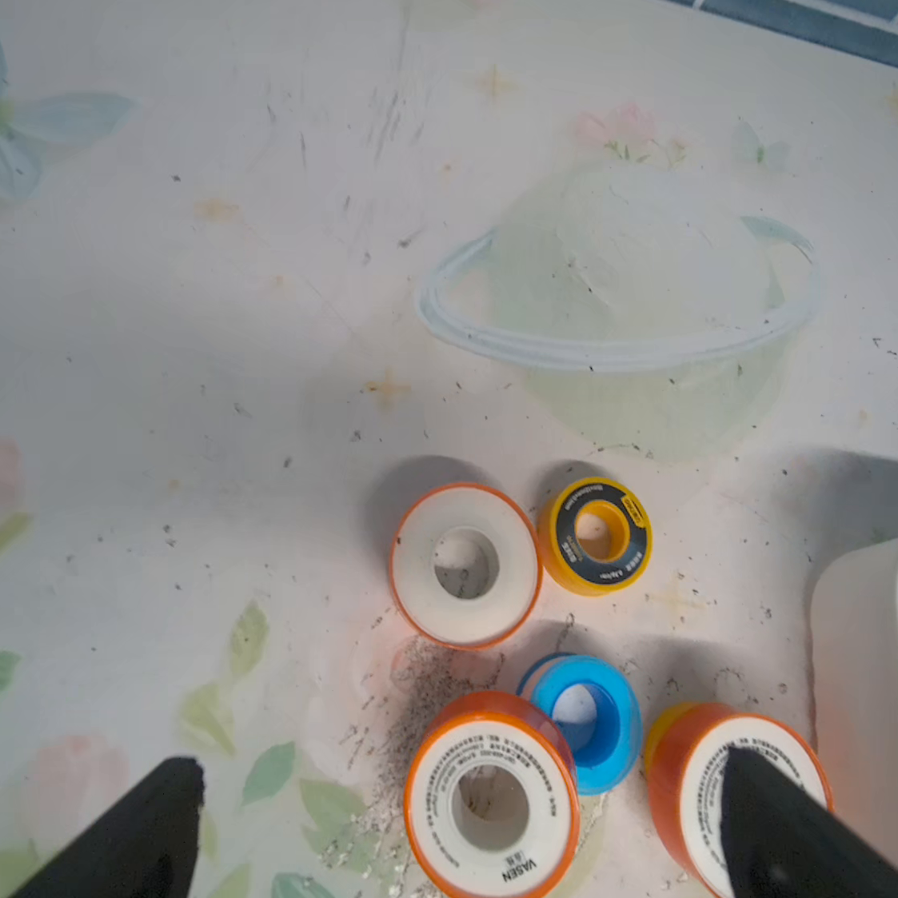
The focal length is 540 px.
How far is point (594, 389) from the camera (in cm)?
31.2
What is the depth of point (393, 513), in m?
0.275
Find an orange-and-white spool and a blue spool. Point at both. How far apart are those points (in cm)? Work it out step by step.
Orange-and-white spool: at (493, 810), depth ≈ 24.2 cm
Blue spool: at (605, 740), depth ≈ 25.5 cm
Gap across the image ≈ 5.9 cm
Depth gap = 25.5 − 24.2 = 1.3 cm
Total distance = √(gap across the image² + depth gap²) = √(5.9² + 1.3²) = 6.0 cm
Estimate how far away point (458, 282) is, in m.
0.315
